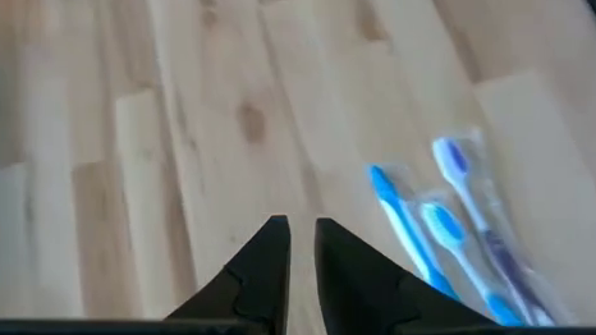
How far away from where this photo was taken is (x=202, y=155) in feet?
1.026

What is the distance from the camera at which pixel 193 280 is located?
0.941ft

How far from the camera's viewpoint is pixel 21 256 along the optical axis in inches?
11.98

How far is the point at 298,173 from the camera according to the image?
30.1 cm

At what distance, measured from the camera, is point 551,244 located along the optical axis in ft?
0.884

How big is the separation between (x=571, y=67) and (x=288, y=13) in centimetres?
20.8

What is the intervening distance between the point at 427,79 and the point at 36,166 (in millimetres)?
318

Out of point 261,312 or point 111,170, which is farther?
point 111,170

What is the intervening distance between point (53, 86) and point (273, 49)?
0.648ft

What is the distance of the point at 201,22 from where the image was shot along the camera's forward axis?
1.144ft

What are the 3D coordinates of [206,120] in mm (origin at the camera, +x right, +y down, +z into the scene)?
(-72, -37, 321)

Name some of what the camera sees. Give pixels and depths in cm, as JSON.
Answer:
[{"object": "blue-handled brushes", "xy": [462, 244], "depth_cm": 26.8}]

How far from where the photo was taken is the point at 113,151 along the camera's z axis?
1.058 ft

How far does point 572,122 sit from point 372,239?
0.154 m

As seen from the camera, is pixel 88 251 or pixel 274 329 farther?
pixel 88 251

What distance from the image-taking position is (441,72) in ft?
1.022

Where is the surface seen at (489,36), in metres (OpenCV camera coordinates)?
(0.139, -0.096, 0.316)
